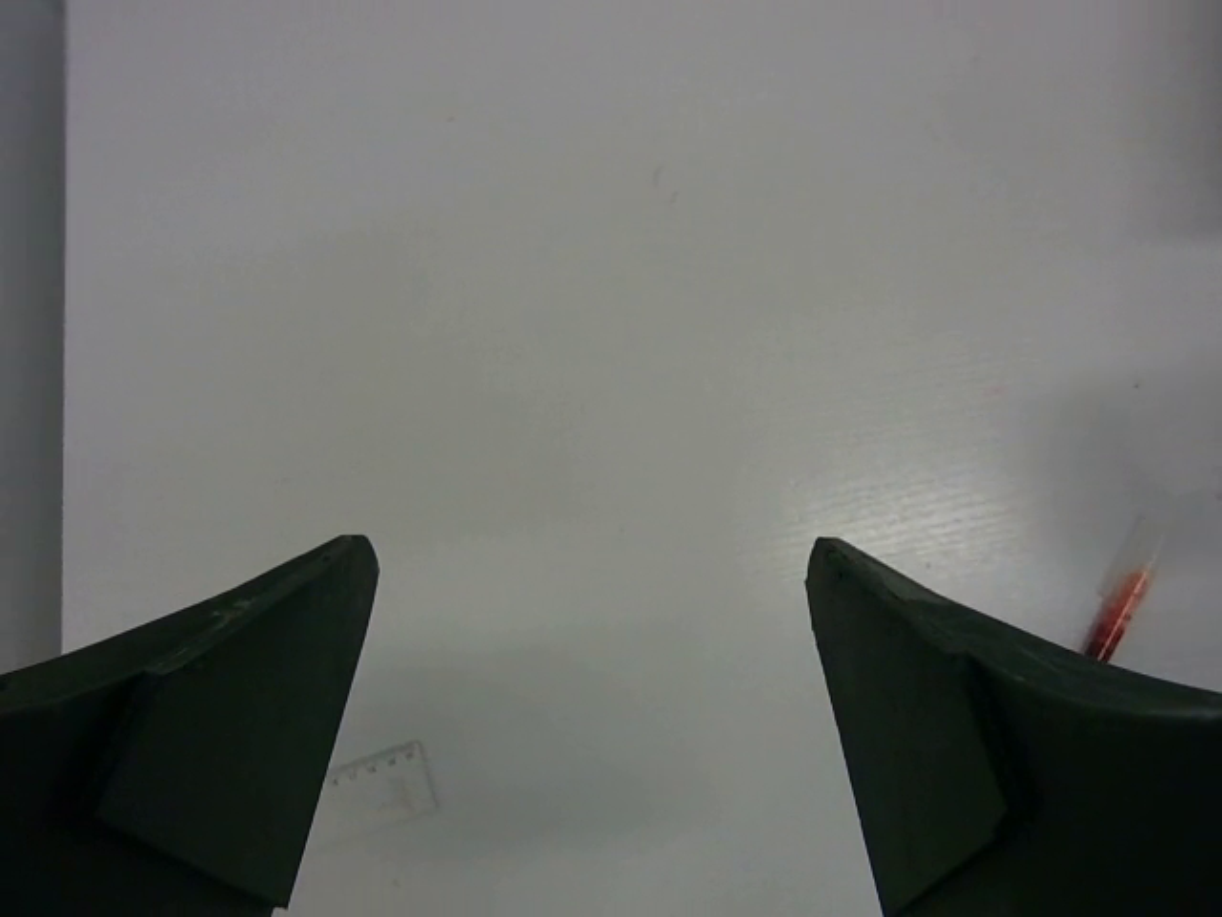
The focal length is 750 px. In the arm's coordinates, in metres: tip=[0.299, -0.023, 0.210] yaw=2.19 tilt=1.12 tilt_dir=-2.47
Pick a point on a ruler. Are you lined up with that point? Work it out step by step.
Ruler: pixel (379, 791)
Going straight down, the gripper lands at: (653, 606)
Offset right in the picture ≈ -0.133 m
Offset up in the picture ≈ -0.086 m
Picture right, in the arm's axes = (cos(yaw), sin(yaw)) = (cos(2.19), sin(2.19)) = (-0.580, 0.814)
Picture up, in the arm's axes = (-sin(yaw), cos(yaw)) = (-0.814, -0.580)
Move = offset right * picture right + offset up * picture up = -0.133 * (-0.580, 0.814) + (-0.086) * (-0.814, -0.580) = (0.147, -0.058) m
Goal = tip + move = (0.299, -0.023) + (0.147, -0.058) = (0.446, -0.081) m
Length of the move = sqrt(0.147^2 + (-0.058)^2) = 0.158 m
Lined up (within 0.02 m)? 0.158 >= 0.02, so no
